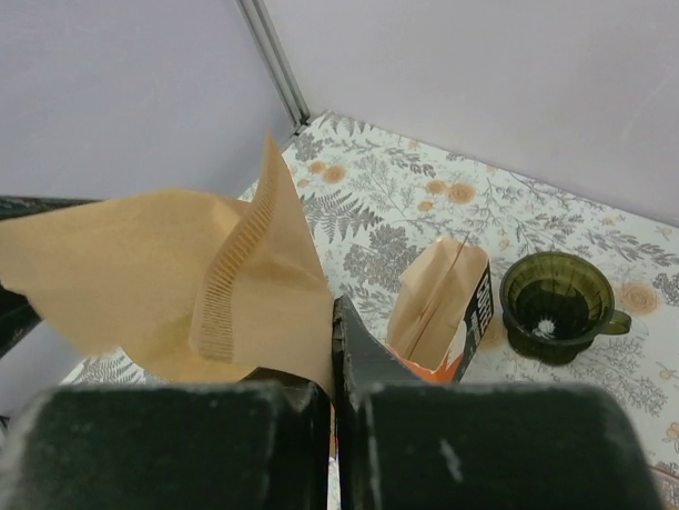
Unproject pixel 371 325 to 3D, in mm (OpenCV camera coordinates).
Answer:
(41, 91, 570)

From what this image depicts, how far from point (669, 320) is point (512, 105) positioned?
310mm

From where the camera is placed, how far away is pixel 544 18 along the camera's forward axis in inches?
17.62

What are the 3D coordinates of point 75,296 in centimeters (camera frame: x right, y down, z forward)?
(-7.2, 1.1, 11.7)

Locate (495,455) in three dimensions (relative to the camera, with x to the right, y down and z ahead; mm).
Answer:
(11, 14, 31)

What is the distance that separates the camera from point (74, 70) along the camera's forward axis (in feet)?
1.82

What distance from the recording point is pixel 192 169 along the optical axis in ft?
2.46

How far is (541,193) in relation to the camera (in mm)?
606

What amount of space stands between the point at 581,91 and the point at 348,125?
1.340 feet

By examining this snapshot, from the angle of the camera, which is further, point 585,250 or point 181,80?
point 181,80

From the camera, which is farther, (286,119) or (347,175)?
(286,119)

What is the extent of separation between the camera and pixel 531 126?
1.837ft

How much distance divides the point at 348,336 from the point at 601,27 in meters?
0.47

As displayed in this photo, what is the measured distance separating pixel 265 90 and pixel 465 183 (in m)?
0.41

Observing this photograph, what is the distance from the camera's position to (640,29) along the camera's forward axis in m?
0.40

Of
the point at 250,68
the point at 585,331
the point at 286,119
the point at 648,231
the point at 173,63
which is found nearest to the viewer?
the point at 585,331

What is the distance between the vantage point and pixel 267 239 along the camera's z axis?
124 mm

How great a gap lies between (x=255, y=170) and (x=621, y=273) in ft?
2.10

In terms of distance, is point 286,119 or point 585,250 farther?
point 286,119

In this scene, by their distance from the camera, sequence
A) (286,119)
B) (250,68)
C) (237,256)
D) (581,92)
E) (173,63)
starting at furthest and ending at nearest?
(286,119) → (250,68) → (173,63) → (581,92) → (237,256)

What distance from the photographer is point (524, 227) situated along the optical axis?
58.6 centimetres

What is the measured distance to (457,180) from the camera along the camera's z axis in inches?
25.95

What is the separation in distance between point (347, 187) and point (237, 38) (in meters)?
0.31
